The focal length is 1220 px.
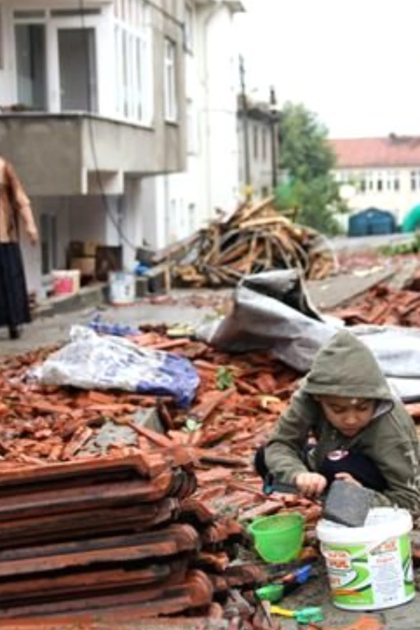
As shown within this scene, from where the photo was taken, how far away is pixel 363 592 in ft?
15.4

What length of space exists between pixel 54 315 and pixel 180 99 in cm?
1341

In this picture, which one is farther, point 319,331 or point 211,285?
point 211,285

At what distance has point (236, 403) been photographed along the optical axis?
940 cm

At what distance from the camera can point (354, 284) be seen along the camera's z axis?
628 inches

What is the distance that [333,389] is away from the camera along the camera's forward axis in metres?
5.01

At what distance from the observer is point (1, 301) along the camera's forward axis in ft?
41.4

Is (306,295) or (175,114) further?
(175,114)

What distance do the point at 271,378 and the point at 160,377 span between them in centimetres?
119

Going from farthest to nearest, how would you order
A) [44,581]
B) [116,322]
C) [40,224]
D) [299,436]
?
[40,224], [116,322], [299,436], [44,581]

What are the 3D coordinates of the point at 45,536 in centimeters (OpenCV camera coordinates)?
(-47, 63, 355)

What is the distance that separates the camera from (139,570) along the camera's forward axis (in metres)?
3.45

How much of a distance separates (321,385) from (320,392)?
0.03 m

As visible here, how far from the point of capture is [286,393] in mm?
9754

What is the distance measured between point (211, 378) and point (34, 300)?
338 inches

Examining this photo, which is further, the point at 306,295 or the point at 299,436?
the point at 306,295

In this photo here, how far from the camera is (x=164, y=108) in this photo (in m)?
27.2

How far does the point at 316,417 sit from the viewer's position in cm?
535

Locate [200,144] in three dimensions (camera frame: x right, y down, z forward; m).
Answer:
(-0.33, -6.06, 43.19)

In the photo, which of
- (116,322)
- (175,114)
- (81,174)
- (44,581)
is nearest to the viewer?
(44,581)

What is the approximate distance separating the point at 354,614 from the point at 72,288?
1597cm

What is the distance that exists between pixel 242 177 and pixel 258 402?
50.9 metres

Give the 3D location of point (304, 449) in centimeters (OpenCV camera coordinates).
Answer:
(41, 59, 537)
